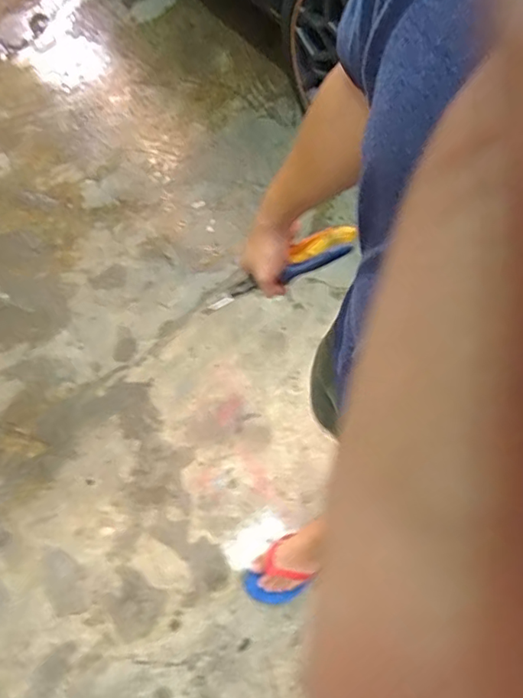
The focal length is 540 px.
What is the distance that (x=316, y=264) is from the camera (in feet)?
2.434

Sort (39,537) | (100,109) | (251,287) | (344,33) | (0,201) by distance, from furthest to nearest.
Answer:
(100,109) → (0,201) → (39,537) → (251,287) → (344,33)

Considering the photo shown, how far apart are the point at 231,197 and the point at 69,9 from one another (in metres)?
1.327

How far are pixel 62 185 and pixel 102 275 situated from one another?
1.441 feet

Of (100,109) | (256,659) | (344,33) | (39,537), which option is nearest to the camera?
(344,33)

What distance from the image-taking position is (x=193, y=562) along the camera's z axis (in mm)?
1362

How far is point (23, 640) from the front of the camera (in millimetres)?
1286

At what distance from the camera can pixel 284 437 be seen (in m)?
1.495

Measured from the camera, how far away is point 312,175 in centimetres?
58.5

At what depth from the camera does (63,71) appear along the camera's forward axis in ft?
7.379

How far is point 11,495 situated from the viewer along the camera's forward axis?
144.5cm

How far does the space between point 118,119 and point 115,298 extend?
33.82 inches

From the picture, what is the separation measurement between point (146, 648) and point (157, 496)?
356mm

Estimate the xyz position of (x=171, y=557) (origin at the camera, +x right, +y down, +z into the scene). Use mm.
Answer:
(-229, 531, 1370)

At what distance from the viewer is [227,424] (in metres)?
1.526

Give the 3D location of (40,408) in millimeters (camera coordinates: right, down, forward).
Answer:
(-646, 173, 1575)

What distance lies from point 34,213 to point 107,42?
3.169 ft

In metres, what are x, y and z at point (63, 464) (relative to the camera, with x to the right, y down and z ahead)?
(-0.547, 0.317, 1.484)

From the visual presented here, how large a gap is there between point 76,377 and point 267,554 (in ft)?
2.503

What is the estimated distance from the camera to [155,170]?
2.003 meters

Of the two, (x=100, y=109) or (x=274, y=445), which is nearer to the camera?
(x=274, y=445)

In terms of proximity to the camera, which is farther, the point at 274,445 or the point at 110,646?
the point at 274,445

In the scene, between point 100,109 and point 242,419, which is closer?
point 242,419
